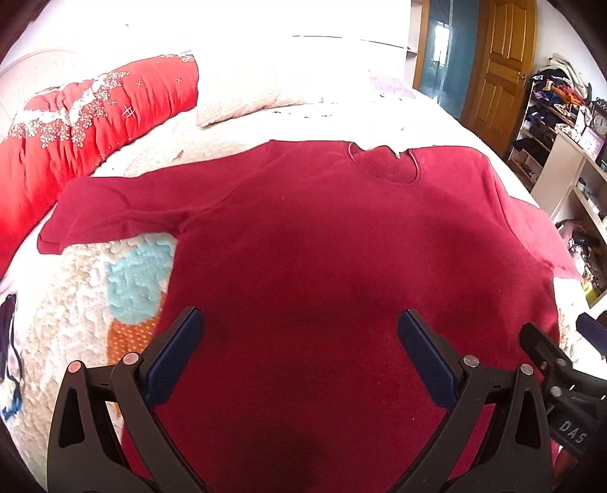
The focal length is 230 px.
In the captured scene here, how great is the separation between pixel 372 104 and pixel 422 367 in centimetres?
54.9

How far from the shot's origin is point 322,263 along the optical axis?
0.543 feet

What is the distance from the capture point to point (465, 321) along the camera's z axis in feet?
0.434

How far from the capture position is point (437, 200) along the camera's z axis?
0.217 metres

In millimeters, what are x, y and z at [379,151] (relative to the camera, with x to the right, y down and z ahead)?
(100, -123, 267)

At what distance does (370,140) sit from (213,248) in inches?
11.24

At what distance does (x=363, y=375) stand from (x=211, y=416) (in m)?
0.089

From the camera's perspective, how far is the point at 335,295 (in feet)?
0.490

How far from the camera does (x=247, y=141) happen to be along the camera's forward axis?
32.5 cm

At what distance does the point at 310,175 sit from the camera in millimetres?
241

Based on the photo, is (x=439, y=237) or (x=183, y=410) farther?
(x=439, y=237)

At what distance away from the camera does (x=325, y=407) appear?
0.339ft

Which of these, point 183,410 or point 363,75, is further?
point 363,75

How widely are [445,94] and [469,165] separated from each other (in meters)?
3.096

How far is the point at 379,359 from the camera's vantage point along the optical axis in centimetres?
12.1

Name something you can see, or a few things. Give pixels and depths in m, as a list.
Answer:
- dark red sweater (323, 235): 0.178 m

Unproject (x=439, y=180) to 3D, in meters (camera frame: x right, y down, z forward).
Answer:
(0.171, -0.084, 0.242)

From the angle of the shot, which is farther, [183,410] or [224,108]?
[224,108]
